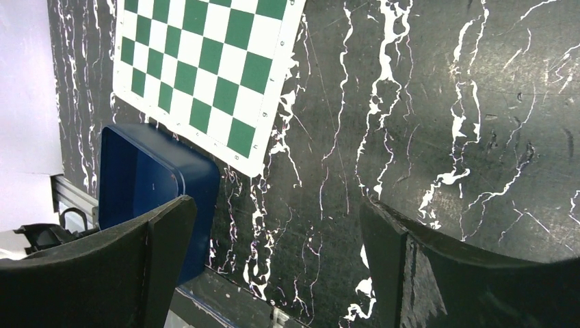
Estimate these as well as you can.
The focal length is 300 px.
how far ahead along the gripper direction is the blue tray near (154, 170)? Approximately 8.1 inches.
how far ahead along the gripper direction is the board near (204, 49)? Approximately 10.0 inches.
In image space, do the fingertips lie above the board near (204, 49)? No.
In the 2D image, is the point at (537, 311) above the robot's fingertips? No.
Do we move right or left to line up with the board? Left.
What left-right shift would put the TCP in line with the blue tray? 7.8 inches left.
